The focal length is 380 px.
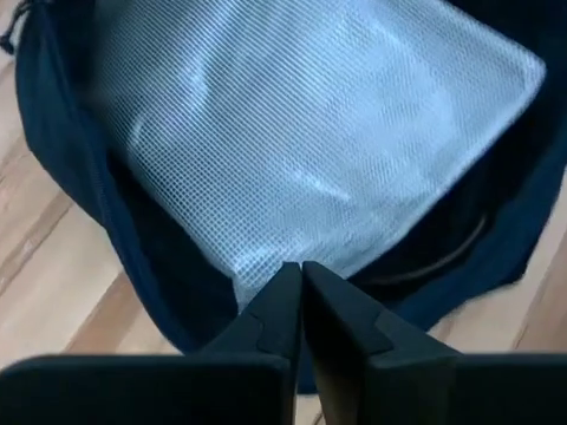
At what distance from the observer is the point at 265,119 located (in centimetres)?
22.3

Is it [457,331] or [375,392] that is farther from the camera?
[457,331]

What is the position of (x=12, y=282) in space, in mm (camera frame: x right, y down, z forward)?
(-214, 56, 291)

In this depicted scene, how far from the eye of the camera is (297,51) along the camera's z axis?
229mm

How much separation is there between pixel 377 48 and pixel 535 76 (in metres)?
0.09

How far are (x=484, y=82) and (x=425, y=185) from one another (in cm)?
6.6

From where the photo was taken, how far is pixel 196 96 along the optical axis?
9.07 inches

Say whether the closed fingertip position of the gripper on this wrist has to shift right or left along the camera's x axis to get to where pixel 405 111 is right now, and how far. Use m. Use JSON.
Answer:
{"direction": "right", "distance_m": 0.063}

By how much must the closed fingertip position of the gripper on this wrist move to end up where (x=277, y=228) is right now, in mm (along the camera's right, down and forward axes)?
(-10, -11, 101)

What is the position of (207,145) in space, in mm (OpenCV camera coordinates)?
(-45, -39, 223)

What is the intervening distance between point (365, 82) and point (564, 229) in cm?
19.3

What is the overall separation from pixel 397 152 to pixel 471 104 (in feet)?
0.16

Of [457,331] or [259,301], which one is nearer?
[259,301]

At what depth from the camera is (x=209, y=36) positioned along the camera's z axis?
0.779 ft

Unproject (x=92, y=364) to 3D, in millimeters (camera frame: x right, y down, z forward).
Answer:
(-17, 13, 33)

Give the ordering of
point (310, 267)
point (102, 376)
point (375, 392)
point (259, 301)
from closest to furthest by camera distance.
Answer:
1. point (102, 376)
2. point (375, 392)
3. point (259, 301)
4. point (310, 267)

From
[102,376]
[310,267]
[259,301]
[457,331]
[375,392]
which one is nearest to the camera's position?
[102,376]

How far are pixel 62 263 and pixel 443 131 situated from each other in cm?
28.8

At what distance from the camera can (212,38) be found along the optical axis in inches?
9.33

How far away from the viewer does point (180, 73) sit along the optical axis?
0.767 ft

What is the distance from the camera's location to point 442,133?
0.700 ft

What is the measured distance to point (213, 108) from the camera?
228 mm

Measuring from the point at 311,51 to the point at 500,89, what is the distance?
4.19 inches

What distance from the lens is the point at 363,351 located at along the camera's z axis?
0.06 meters

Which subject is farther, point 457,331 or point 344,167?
point 457,331

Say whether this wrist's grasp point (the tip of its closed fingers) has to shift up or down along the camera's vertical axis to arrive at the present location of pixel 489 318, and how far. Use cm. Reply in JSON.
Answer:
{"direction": "down", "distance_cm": 5.4}

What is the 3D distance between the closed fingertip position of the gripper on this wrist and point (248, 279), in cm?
10.1
